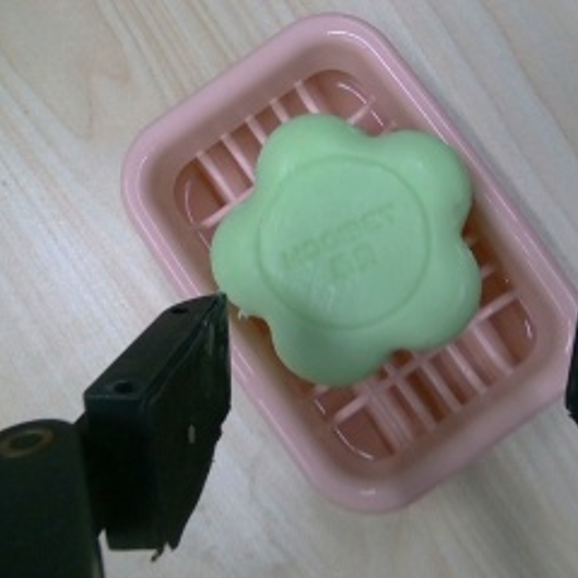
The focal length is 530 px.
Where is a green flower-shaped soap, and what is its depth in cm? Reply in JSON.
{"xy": [348, 246], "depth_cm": 11.6}
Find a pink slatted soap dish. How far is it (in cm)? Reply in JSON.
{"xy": [201, 119], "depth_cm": 14.2}
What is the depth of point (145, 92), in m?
0.176
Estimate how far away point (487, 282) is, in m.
0.150
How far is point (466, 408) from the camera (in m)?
0.142
